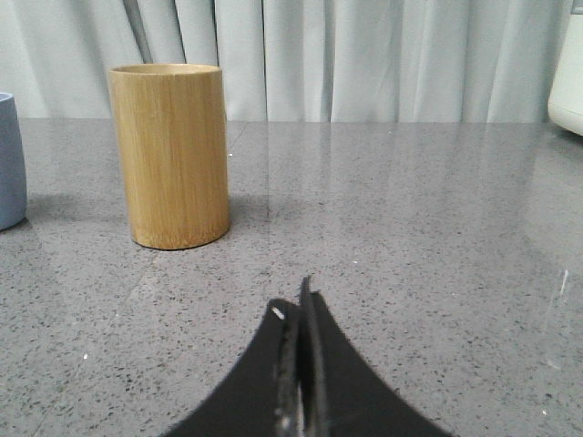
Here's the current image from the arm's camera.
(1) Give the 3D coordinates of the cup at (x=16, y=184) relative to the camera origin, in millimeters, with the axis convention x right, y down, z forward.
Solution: [-226, -20, 377]
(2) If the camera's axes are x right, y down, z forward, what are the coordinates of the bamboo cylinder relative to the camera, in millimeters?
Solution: [-81, -68, 304]
